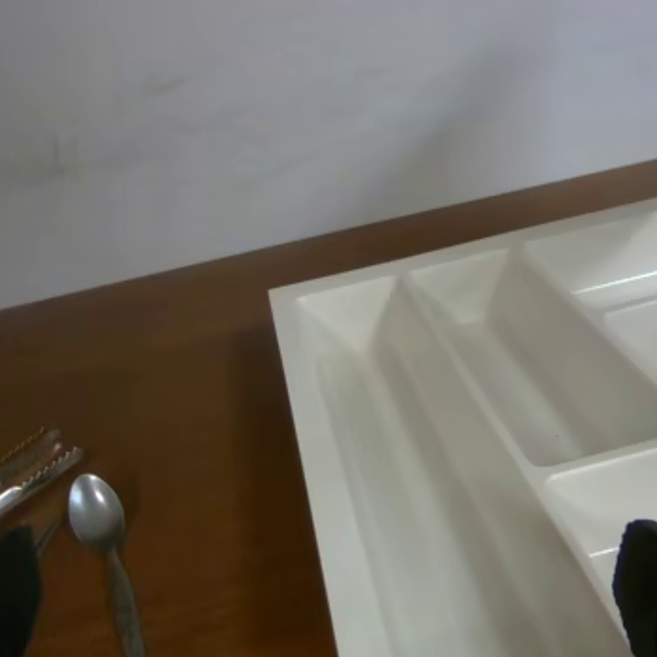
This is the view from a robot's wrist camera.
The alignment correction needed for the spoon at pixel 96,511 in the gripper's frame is 12.3 centimetres to the left and 15.1 centimetres down.
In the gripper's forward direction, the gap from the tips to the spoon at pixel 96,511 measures 17.8 centimetres.
